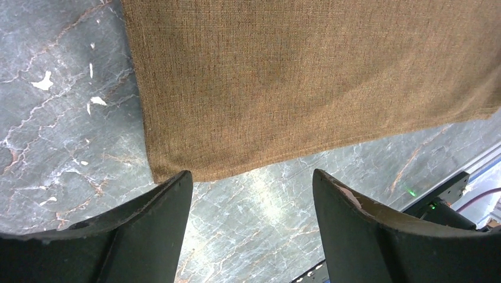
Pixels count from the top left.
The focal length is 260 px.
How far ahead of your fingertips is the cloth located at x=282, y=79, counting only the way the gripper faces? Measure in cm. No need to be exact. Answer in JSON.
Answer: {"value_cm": 8}
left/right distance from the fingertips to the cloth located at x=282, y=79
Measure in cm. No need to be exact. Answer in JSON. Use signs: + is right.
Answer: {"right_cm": 2}
